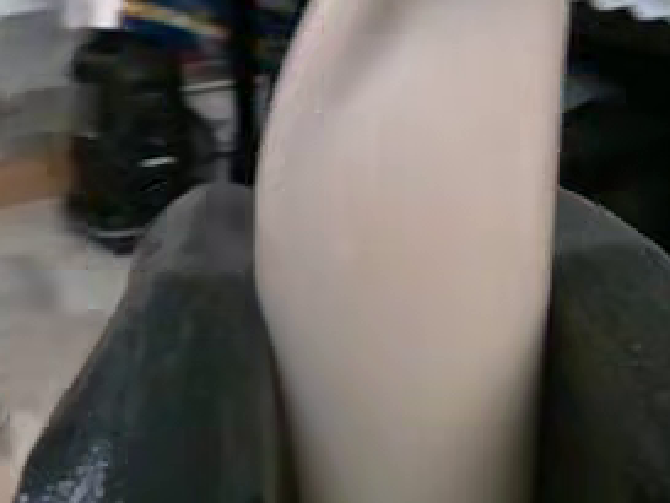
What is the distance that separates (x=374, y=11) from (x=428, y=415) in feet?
0.090

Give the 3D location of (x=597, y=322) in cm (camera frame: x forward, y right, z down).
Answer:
(7.0, 1.8, 0.5)

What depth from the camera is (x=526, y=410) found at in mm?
72

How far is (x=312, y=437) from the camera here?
0.071 meters

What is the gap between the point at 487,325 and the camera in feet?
0.222

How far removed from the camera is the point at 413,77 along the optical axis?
0.203 ft

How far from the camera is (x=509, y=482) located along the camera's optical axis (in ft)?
0.244

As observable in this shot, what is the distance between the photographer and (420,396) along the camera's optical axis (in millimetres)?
68

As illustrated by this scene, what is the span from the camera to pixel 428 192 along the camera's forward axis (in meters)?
0.064

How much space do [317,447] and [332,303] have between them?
0.012 m

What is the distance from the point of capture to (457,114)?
0.063m

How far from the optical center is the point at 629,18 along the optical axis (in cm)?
124.9

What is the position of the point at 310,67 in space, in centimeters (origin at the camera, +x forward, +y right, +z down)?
(6.4, -0.2, -1.2)

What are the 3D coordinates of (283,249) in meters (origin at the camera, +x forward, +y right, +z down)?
(0.068, -0.004, 0.000)
